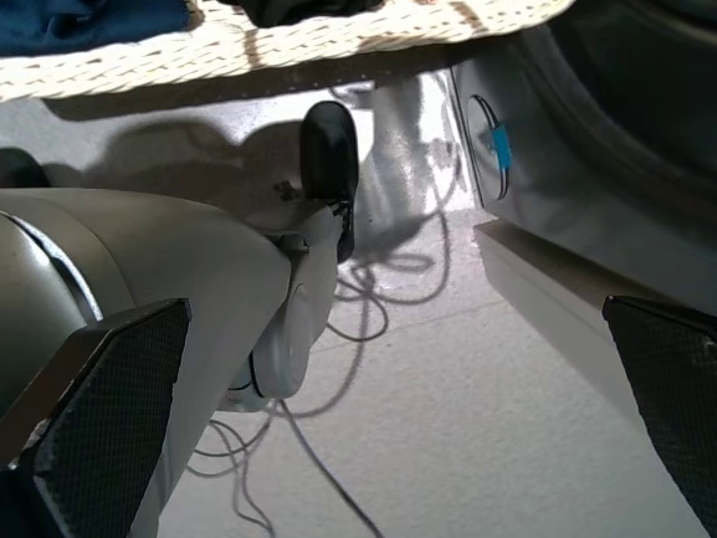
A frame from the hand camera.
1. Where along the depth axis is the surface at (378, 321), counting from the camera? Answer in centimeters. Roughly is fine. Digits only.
63
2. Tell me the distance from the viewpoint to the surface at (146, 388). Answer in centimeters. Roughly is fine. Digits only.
9
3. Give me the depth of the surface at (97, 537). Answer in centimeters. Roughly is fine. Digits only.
7
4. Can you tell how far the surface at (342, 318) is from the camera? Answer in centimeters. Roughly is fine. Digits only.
62
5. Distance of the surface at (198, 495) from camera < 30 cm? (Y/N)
N.
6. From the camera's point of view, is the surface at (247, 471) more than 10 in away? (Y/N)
Y.
